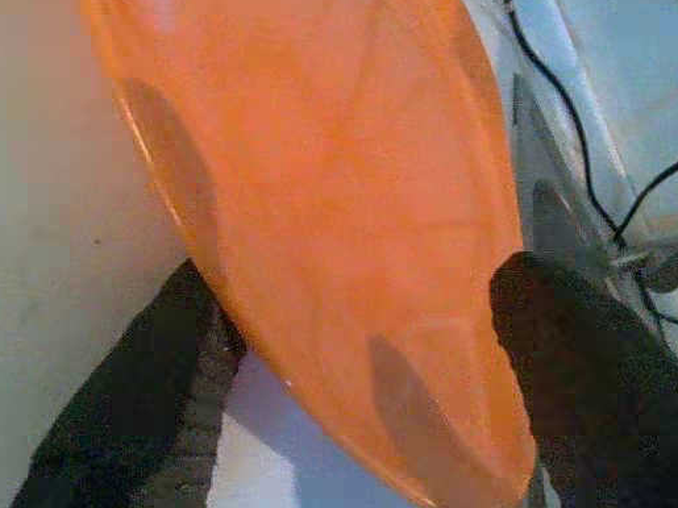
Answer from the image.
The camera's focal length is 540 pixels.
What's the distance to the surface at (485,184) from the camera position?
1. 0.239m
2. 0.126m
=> 1. 0.239m
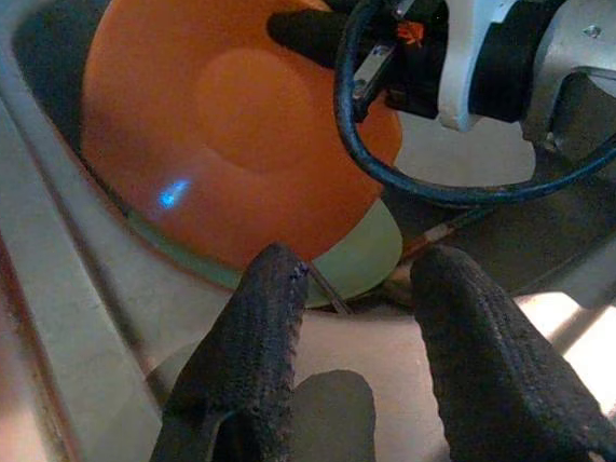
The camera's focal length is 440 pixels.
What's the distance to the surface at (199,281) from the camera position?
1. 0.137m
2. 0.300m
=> 1. 0.137m
